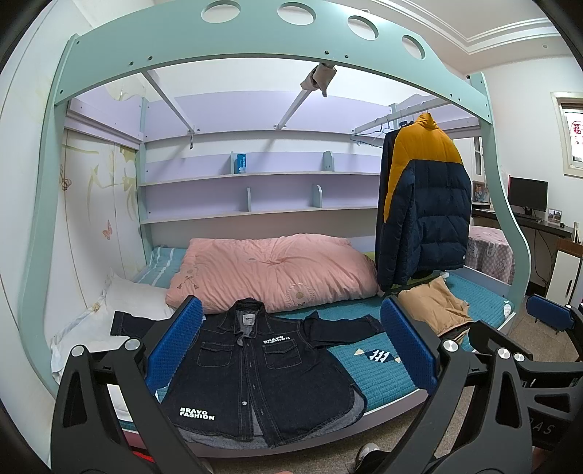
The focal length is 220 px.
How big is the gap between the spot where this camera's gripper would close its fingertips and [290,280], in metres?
0.839

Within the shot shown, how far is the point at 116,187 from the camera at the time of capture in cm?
91.0

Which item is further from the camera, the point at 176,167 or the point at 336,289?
the point at 176,167

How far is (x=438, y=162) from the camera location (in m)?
0.847

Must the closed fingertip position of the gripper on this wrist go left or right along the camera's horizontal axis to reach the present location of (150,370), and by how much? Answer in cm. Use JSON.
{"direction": "left", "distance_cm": 5.3}

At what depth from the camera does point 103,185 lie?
30.58 inches

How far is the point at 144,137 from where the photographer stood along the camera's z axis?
116.5cm

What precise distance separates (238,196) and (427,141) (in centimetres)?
113.6

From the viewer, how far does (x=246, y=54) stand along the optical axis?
0.458m

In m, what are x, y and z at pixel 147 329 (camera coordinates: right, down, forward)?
(-0.532, 0.348, 0.645)

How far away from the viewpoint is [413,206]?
80.6cm

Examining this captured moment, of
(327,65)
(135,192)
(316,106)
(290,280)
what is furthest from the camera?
(316,106)

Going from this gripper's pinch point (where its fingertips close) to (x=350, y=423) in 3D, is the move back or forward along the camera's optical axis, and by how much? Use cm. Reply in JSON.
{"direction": "forward", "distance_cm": 29.2}

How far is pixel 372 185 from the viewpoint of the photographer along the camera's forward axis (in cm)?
157.1

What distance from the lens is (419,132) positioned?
2.651 ft

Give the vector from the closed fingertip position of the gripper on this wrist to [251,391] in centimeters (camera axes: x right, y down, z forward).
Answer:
(-11.4, 41.2, 38.9)

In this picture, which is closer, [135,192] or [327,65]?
[327,65]

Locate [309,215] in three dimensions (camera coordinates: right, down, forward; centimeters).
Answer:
(11.9, -12.9, 150.3)

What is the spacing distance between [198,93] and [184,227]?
36.39 inches

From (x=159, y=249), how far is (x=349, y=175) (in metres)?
1.418

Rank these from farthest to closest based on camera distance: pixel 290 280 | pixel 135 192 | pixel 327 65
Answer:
pixel 135 192
pixel 290 280
pixel 327 65

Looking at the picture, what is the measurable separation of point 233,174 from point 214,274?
2.183ft

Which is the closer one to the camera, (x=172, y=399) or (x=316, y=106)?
(x=172, y=399)

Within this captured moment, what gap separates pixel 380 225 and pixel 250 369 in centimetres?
82.4

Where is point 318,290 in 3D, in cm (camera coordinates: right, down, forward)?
(11.6, 24.3, 94.5)

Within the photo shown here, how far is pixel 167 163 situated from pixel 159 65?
98.7 cm

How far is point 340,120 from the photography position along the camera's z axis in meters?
1.471
